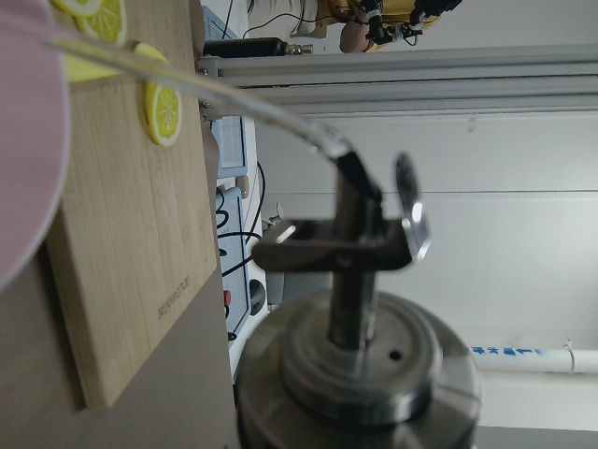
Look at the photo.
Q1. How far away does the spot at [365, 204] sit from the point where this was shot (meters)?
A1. About 0.150 meters from the camera.

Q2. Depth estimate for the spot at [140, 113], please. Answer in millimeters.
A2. About 332 millimeters.

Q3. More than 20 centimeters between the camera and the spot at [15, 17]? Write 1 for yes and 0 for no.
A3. 0

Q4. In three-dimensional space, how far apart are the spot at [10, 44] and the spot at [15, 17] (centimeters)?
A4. That's roughly 0.5 centimeters.

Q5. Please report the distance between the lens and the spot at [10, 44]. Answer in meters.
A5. 0.084 meters or so.

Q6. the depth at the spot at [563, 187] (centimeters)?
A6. Approximately 228.3 centimeters.

